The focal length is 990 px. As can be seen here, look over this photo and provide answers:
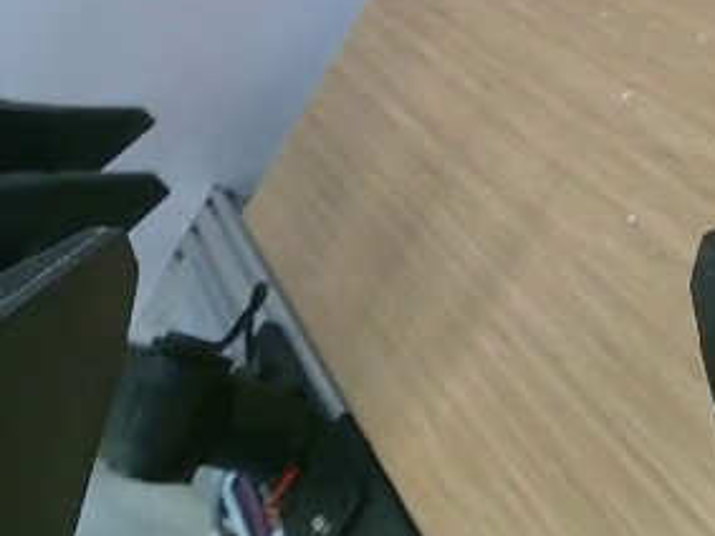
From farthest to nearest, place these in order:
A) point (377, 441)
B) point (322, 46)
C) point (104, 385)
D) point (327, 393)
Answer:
point (322, 46) → point (327, 393) → point (377, 441) → point (104, 385)

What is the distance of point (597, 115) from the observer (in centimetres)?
55.2

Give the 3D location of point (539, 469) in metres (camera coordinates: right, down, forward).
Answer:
(0.093, 0.101, 0.514)

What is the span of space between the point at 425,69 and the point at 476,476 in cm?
30.1

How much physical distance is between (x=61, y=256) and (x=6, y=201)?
308mm

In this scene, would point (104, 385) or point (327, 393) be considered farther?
point (327, 393)

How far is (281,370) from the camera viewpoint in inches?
28.85

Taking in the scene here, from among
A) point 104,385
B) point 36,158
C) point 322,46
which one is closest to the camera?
point 104,385

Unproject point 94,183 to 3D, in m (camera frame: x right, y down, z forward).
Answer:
(-0.112, -0.037, 0.432)

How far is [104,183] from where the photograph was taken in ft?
1.425

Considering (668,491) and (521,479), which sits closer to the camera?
(668,491)

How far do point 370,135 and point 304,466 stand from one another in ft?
0.798

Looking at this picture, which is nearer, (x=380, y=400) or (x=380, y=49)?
(x=380, y=400)

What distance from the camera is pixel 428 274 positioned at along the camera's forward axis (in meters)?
0.637

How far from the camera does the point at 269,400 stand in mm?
658

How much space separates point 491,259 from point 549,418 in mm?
112

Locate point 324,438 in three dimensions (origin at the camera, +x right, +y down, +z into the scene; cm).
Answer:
(-2.0, 10.8, 66.3)

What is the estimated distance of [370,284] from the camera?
0.685 metres

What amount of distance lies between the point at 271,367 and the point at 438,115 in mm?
222

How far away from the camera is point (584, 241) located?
532 millimetres

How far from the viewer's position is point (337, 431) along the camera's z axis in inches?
25.88

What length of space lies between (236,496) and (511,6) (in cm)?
39.3

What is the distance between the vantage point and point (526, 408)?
0.533 metres
